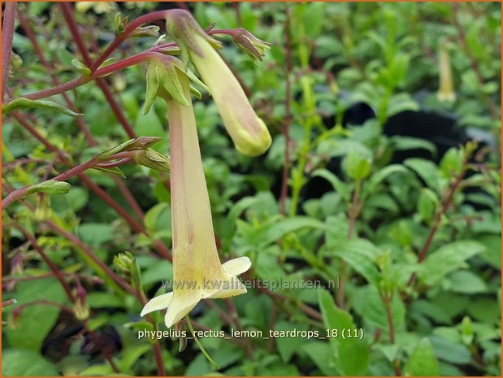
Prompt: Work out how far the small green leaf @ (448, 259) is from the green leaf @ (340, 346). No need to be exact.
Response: 6cm

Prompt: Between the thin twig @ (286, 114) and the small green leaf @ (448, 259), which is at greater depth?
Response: the thin twig

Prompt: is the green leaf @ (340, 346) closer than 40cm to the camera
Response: yes

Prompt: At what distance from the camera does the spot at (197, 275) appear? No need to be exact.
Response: 22cm

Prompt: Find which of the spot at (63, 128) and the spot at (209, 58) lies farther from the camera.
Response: the spot at (63, 128)

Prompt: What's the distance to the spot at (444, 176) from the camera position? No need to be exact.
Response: 36cm

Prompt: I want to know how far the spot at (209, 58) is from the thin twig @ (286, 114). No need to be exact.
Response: 17cm

